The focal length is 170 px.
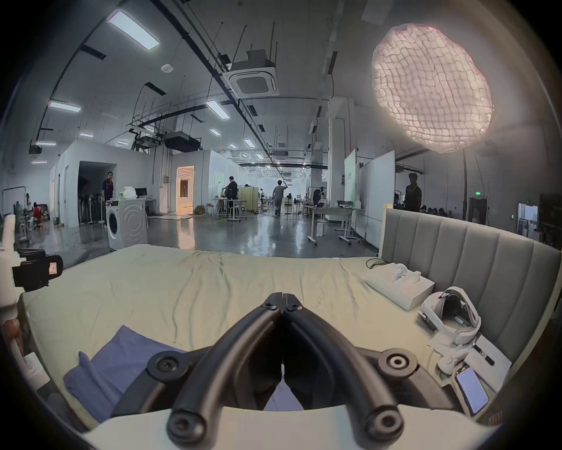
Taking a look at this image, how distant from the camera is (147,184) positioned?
5.87 m

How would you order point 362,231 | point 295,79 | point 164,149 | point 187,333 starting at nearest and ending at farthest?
point 187,333
point 362,231
point 295,79
point 164,149

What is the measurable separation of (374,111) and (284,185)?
517.4cm

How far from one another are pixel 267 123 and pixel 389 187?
6.43m

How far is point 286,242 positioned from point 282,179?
14.919 feet

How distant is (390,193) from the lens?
93.02 inches

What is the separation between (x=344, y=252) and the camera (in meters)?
2.72

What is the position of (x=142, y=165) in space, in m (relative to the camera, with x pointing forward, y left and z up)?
(5.451, 6.179, 2.644)

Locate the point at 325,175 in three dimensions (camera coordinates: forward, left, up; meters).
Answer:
(7.058, -1.981, 2.235)

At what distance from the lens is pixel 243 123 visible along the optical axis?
634.3 cm

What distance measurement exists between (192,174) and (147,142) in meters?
2.67

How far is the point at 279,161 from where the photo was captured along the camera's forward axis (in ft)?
24.42

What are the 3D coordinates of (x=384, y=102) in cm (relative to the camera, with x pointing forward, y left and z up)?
(80.0, -71.9, 85.5)

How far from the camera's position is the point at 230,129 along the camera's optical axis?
656.1cm

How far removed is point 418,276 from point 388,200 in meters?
2.31

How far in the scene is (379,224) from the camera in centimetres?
277.0

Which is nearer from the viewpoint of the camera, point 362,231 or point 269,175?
point 362,231

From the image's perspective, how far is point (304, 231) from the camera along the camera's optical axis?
14.501ft

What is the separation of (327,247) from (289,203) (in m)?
4.09

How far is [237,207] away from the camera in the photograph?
242.36 inches

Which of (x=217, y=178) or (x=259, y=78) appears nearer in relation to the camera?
(x=259, y=78)

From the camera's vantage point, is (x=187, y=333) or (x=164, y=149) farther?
(x=164, y=149)

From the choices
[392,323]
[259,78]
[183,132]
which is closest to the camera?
[392,323]
